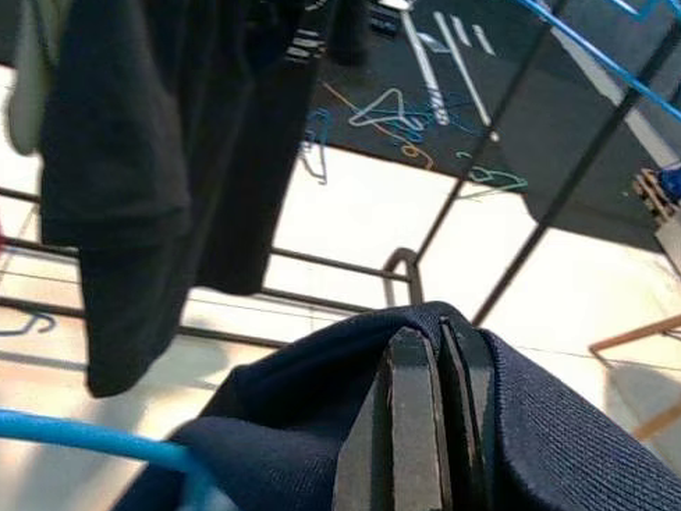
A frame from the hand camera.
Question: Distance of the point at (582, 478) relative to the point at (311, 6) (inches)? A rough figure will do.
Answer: Roughly 19 inches.

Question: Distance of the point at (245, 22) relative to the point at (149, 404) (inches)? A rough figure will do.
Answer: Roughly 24 inches.

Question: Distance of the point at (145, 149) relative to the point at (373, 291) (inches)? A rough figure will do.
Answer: Roughly 31 inches.

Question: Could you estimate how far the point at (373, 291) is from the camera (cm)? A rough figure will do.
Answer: Looks like 114 centimeters.

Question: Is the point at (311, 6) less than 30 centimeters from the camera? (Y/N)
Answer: N

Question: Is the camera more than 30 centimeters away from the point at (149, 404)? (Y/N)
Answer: Y

